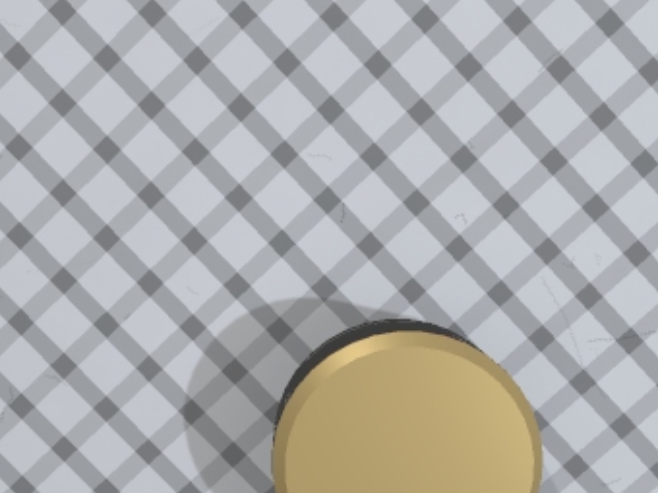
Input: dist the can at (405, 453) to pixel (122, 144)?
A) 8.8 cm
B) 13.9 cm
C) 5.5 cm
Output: B)
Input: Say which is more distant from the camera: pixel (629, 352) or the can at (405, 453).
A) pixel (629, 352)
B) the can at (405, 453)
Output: A)
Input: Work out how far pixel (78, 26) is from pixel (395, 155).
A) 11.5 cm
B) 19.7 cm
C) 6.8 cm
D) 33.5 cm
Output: A)
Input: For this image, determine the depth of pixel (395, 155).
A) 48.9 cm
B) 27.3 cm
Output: B)
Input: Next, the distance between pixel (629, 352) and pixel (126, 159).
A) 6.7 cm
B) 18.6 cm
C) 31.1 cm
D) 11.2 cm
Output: B)
